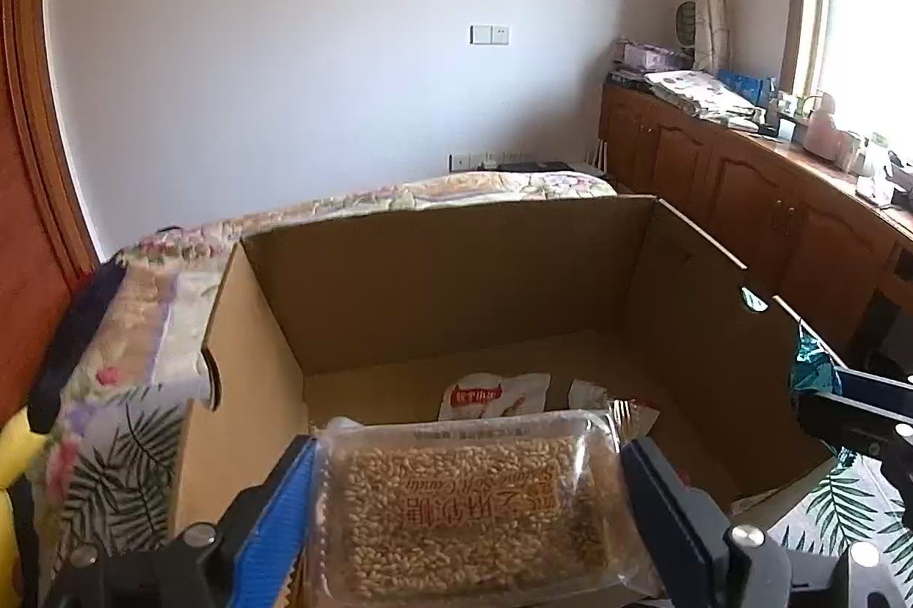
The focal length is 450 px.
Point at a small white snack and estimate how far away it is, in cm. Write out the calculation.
Position in the image: (476, 397)
Opposite edges: (443, 398), (546, 391)
Apparent size = sqrt((546 - 443)**2 + (398 - 391)**2) = 103 px
Real size ~ 7.3 cm
Depth = focal length * real size / apparent size = 450 * 7.3 / 103 = 31.9 cm
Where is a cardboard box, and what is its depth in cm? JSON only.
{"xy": [358, 317], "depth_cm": 31.2}
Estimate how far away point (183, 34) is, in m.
1.219
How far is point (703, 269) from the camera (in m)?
0.279
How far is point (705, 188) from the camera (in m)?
1.479
